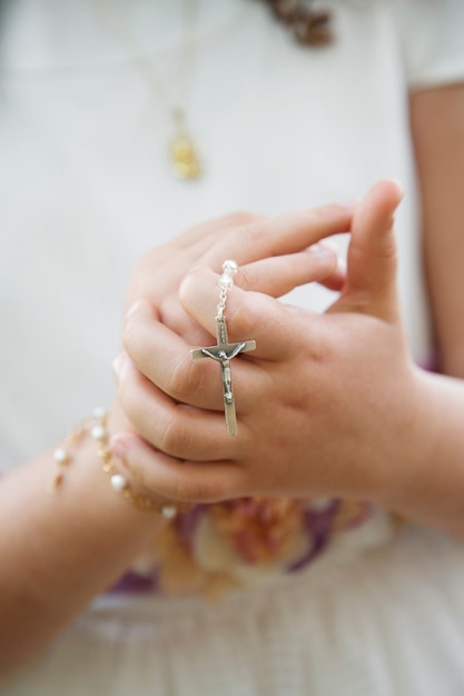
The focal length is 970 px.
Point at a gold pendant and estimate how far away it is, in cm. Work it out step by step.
Position in the image: (185, 158)
Edge pixels: (177, 135), (193, 178)
Size in pixels = √((193 − 177)² + (178 − 135)²) = 46 px
Real size ≈ 1.9 cm
Distance from the camera = focal length × real size / size in pixels = 970 × 1.9 / 46 = 40.1 cm
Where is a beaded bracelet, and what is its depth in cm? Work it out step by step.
Position in the image: (106, 461)
Edge pixels: (69, 431), (173, 518)
Size in pixels = √((173 − 69)² + (518 − 431)²) = 136 px
Real size ≈ 4.7 cm
Distance from the camera = focal length × real size / size in pixels = 970 × 4.7 / 136 = 33.5 cm
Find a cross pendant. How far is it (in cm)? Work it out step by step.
Position in the image: (225, 367)
Edge pixels: (220, 316), (232, 434)
Size in pixels = √((232 − 220)² + (434 − 316)²) = 119 px
Real size ≈ 3.5 cm
Distance from the camera = focal length × real size / size in pixels = 970 × 3.5 / 119 = 28.5 cm
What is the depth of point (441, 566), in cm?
41.0
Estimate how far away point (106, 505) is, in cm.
33.4
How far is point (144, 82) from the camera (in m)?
0.408
